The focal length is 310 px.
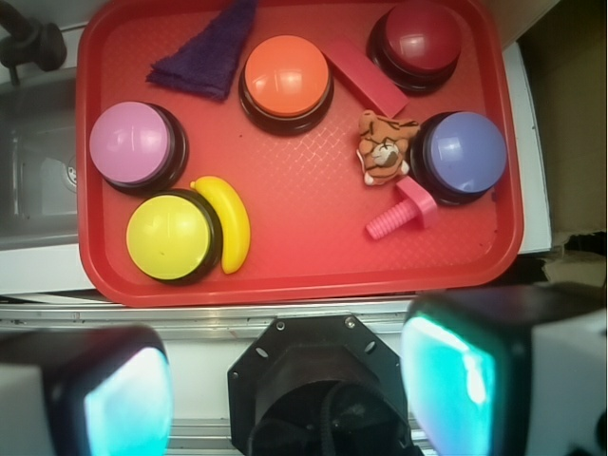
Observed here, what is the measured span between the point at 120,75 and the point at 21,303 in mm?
248

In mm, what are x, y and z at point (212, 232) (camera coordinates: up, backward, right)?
(0, -264, -64)

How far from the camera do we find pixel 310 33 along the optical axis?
0.30 metres

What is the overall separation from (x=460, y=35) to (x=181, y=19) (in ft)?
0.89

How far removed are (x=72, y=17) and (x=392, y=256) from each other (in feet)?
1.32

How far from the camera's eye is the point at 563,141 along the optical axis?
29.0cm

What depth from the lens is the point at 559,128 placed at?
294 millimetres

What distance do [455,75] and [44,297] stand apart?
1.521 feet

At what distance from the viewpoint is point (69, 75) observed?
29.8 centimetres

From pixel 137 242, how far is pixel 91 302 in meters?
0.09

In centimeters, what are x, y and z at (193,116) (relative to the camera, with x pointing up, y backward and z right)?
(11.2, -29.7, -9.2)

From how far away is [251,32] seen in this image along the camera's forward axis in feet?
0.99

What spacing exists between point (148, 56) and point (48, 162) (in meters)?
0.14

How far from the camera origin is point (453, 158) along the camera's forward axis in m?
0.26

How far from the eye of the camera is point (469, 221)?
0.30m

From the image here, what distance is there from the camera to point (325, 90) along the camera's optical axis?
0.27 m

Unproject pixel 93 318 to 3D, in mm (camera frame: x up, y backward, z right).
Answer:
(-82, -288, -185)

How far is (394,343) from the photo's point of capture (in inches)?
11.12
